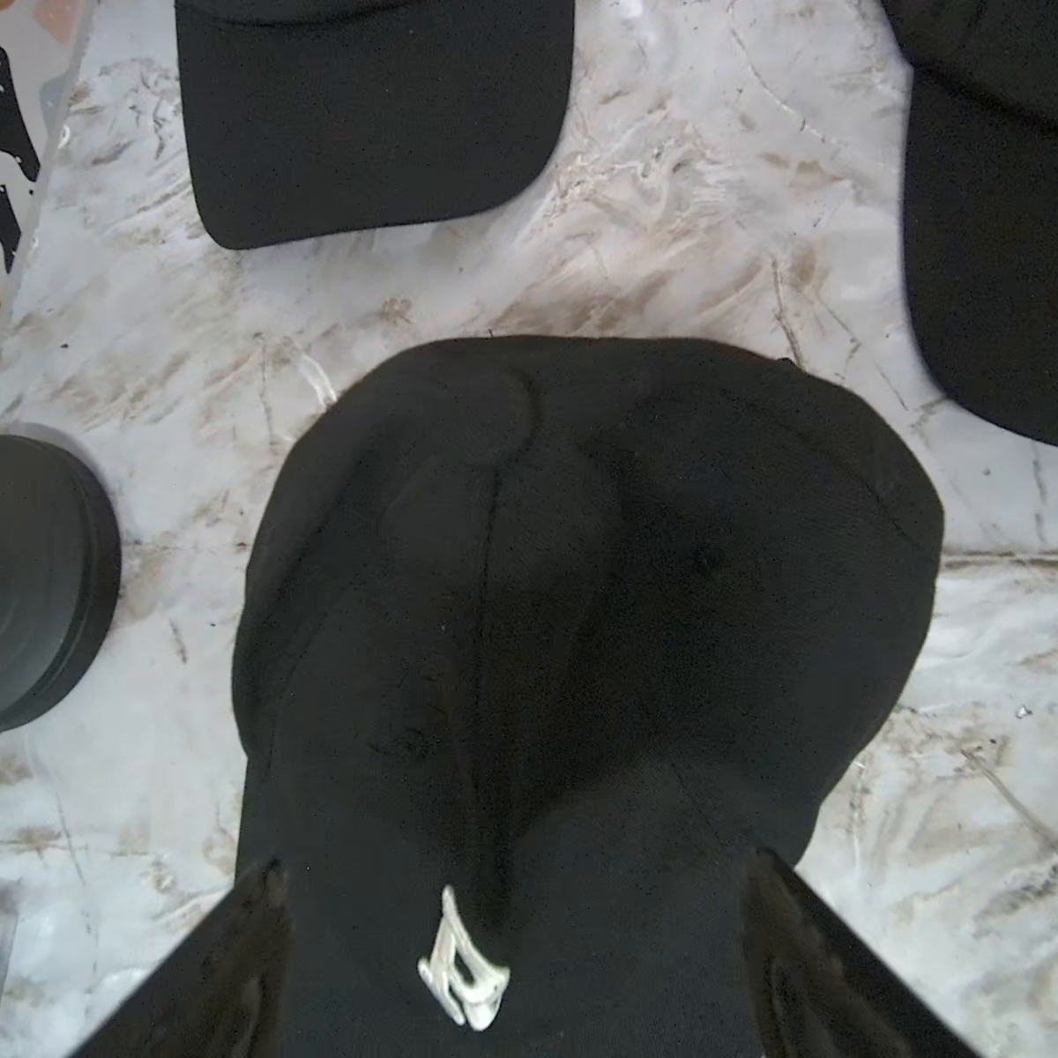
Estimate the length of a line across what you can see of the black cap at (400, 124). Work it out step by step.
Physical size ≈ 16.0 cm
Edge pixels: (185, 124), (561, 124)
Size in the image = 561 - 185 = 376 px
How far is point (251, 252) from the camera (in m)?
0.245
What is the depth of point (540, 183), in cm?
22.6
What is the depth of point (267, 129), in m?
0.233
